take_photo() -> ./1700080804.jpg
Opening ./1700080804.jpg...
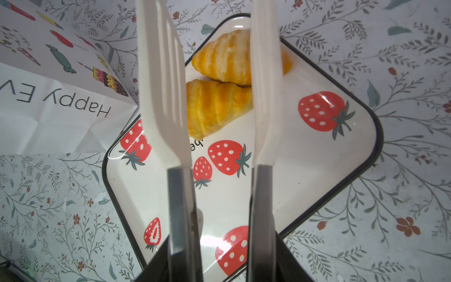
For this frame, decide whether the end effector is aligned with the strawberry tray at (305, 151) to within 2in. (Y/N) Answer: N
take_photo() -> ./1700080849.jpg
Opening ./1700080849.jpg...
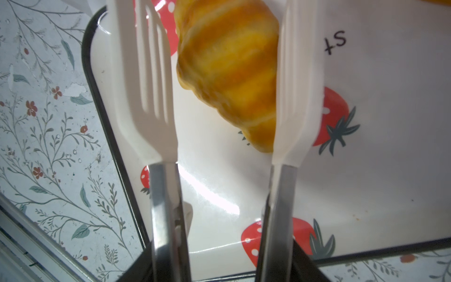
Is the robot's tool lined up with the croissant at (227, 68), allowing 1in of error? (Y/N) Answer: N
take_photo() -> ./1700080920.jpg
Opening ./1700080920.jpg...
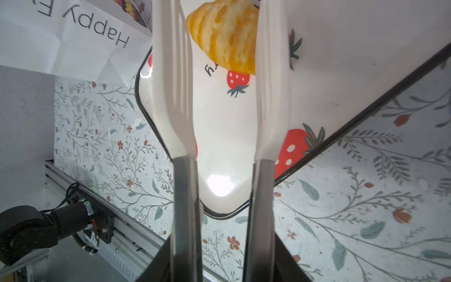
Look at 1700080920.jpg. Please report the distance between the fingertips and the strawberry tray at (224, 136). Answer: 5.1in
